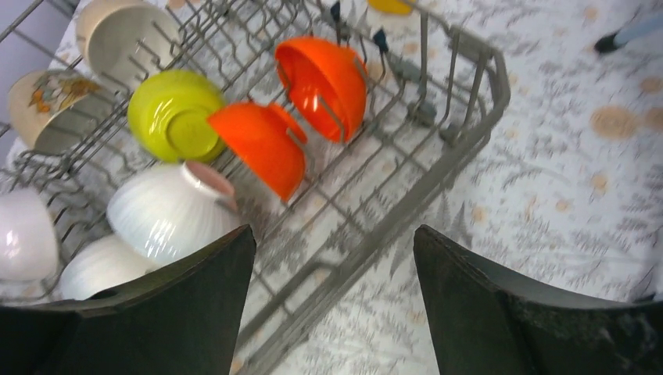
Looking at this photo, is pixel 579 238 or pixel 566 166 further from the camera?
pixel 566 166

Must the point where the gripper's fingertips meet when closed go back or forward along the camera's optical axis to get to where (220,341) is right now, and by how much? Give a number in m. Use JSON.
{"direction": "back", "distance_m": 0.042}

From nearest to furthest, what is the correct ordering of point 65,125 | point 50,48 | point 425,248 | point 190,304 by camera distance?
point 190,304 < point 425,248 < point 65,125 < point 50,48

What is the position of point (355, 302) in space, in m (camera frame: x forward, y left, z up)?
(0.350, -0.021, -0.115)

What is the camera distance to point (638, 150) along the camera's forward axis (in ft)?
1.07

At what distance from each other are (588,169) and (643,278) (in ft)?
0.35

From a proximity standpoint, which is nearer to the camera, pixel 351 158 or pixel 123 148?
pixel 351 158

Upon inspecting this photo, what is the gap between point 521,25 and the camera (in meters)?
0.40

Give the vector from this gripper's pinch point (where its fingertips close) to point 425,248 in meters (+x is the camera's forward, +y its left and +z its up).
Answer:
(-0.018, -0.036, -0.004)

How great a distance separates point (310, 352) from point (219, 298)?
0.28 m

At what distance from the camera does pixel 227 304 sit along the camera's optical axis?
0.11m

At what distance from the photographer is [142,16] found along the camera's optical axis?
38.9cm

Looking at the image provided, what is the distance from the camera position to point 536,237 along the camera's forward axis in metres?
0.33

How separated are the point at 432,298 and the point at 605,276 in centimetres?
27.8

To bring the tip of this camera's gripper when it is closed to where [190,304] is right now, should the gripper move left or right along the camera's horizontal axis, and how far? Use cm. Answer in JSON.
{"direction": "left", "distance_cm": 3.6}

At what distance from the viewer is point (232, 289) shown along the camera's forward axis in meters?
0.12

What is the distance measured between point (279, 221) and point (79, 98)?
0.867 ft

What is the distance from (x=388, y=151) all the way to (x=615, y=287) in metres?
0.25

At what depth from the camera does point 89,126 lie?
40.2 cm

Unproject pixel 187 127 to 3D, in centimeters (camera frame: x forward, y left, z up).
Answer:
(35.2, 15.4, 6.7)

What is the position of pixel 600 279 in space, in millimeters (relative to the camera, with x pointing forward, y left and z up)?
(302, -240, -79)

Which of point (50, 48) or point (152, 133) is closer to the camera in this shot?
point (152, 133)

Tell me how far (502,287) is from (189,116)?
0.35 meters

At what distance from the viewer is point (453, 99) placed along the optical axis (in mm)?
389

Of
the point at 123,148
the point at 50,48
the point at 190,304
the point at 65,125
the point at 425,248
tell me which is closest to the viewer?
the point at 190,304

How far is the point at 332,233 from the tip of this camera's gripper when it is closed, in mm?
231

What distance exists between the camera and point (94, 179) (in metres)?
0.50
